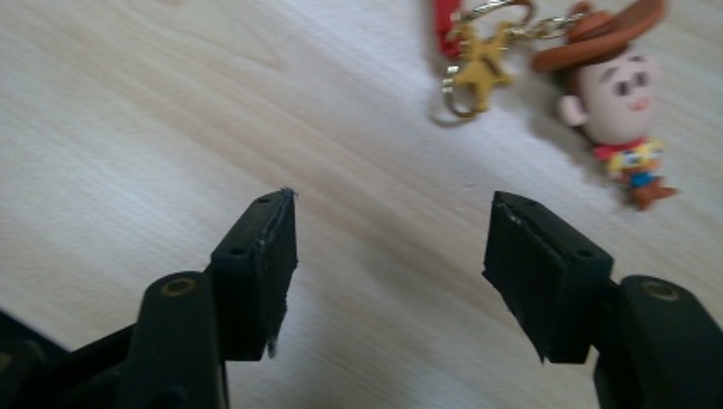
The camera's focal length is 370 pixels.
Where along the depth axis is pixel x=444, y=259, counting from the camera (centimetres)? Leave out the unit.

14.0

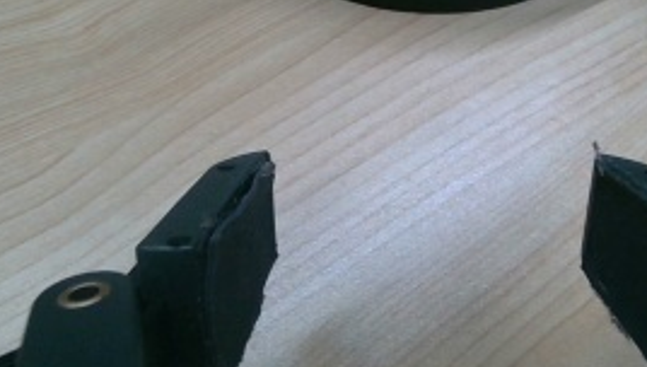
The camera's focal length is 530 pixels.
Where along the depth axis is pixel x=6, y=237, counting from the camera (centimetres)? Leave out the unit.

14.7

